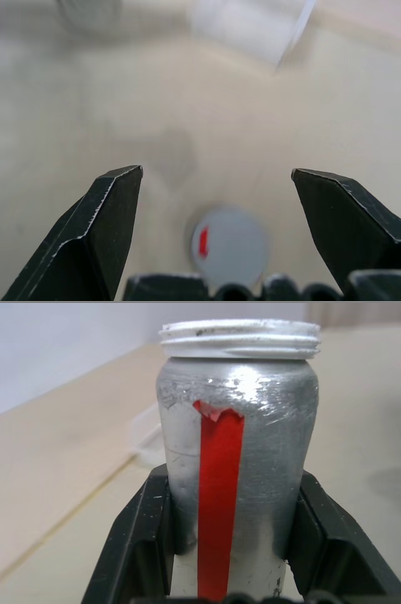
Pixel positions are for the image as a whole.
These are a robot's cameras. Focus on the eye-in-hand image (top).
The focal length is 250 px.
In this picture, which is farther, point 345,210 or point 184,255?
point 184,255

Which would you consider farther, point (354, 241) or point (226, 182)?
point (226, 182)

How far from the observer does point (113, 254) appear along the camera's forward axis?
0.07m

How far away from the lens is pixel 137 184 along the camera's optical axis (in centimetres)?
9.9

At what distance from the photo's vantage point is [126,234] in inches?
3.24

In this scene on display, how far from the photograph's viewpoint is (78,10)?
240mm

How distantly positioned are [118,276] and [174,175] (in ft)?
0.33

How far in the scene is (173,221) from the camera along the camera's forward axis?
15.1 centimetres

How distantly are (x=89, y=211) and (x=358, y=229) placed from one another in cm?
7.1

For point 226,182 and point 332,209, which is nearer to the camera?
point 332,209

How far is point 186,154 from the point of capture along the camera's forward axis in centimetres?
18.0

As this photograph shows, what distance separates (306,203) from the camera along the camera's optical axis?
92 millimetres

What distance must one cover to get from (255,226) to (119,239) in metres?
0.10

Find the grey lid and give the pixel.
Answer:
(229, 247)

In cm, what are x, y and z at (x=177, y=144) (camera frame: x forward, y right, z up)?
(18.3, -1.5, 0.4)

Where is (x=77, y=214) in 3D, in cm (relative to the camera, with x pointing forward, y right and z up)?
(6.2, -3.0, -1.7)

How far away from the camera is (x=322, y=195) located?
0.08 metres
